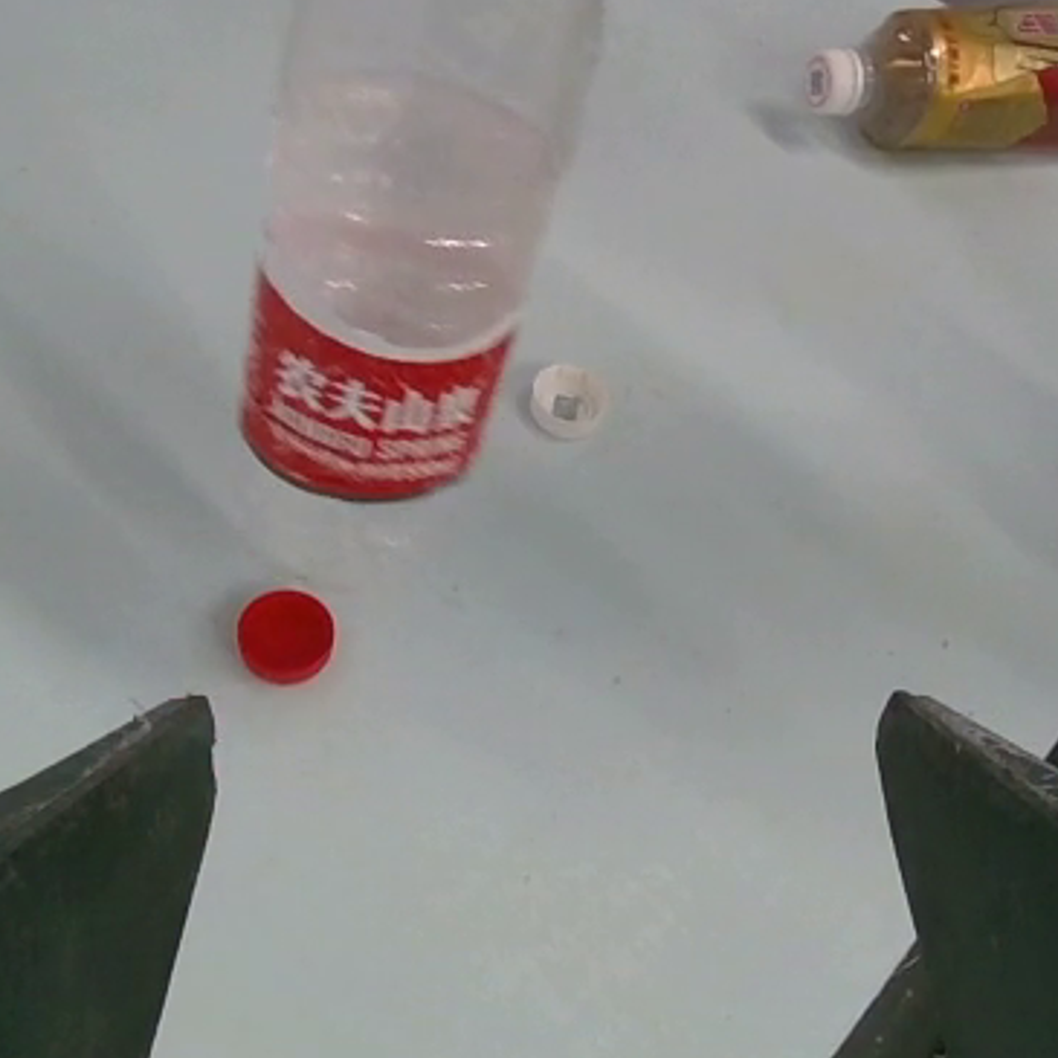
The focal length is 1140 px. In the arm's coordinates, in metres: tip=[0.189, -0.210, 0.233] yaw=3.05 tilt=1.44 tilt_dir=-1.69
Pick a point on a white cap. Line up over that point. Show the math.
White cap: pixel (566, 392)
Spot straight below the gripper: (411, 1037)
Error right in the image ≈ 0.046 m
Error up in the image ≈ 0.251 m
Image right, in the arm's axes = (cos(yaw), sin(yaw)) = (cos(3.05), sin(3.05)) = (-0.996, 0.091)
Image up, in the arm's axes = (-sin(yaw), cos(yaw)) = (-0.091, -0.996)
Move = error right × image right + error up × image up = 0.046 × (-0.996, 0.091) + 0.251 × (-0.091, -0.996) = (-0.069, -0.246) m
Goal = tip + move = (0.189, -0.210) + (-0.069, -0.246) = (0.120, -0.456) m
Distance to move = √((-0.069)² + (-0.246)²) = 0.255 m
Lined up before the move (within 0.02 m)? 0.255 ≥ 0.02, so no
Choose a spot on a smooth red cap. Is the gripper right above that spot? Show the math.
Smooth red cap: pixel (282, 636)
Spot straight below the gripper: (411, 1037)
Error right in the image ≈ -0.053 m
Error up in the image ≈ 0.126 m
Image right, in the arm's axes = (cos(yaw), sin(yaw)) = (cos(3.05), sin(3.05)) = (-0.996, 0.091)
Image up, in the arm's axes = (-sin(yaw), cos(yaw)) = (-0.091, -0.996)
Move = error right × image right + error up × image up = -0.053 × (-0.996, 0.091) + 0.126 × (-0.091, -0.996) = (0.041, -0.130) m
Goal = tip + move = (0.189, -0.210) + (0.041, -0.130) = (0.230, -0.340) m
Distance to move = √(0.041² + (-0.130)²) = 0.136 m
Lined up (within 0.02 m)? 0.136 ≥ 0.02, so no
